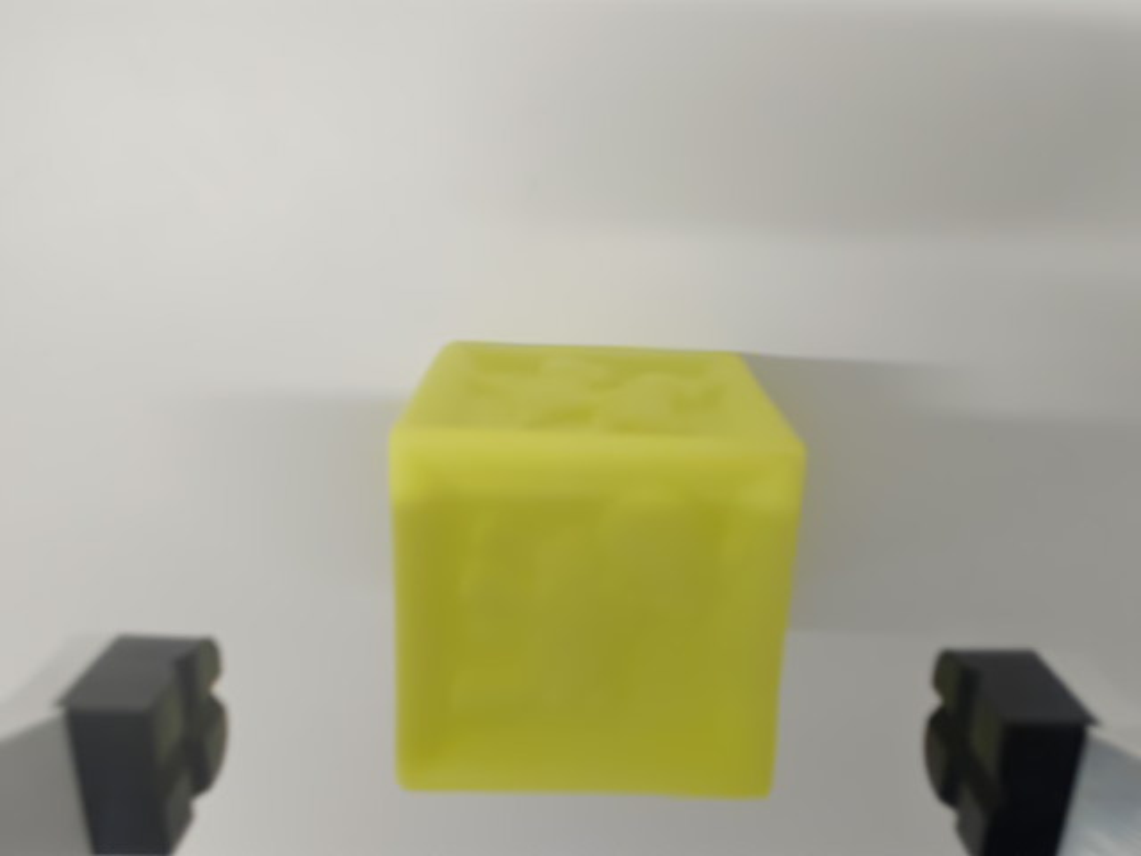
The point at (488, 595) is 49mm above the tabletop.
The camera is 157mm above the tabletop.
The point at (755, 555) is 49mm above the tabletop.
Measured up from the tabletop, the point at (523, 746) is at 50mm.
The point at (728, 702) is 48mm above the tabletop.
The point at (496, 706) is 49mm above the tabletop.
